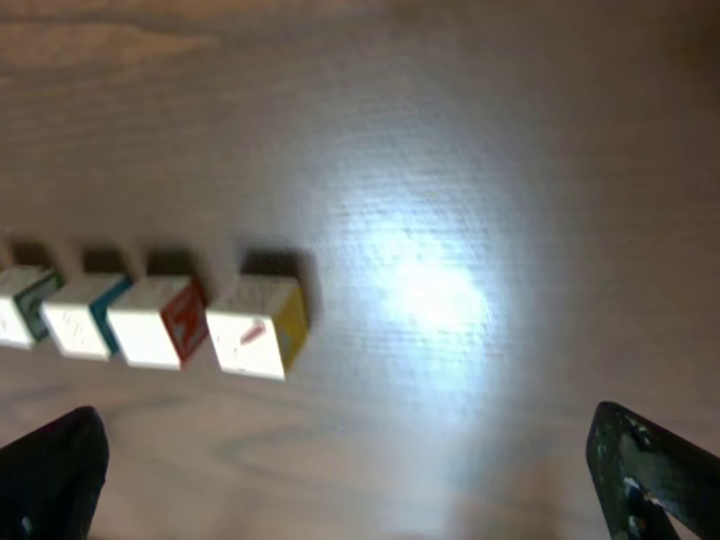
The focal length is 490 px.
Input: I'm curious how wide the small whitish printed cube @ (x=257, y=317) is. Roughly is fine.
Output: Approximately 41 mm.
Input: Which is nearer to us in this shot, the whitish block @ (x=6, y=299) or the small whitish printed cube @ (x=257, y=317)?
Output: The small whitish printed cube.
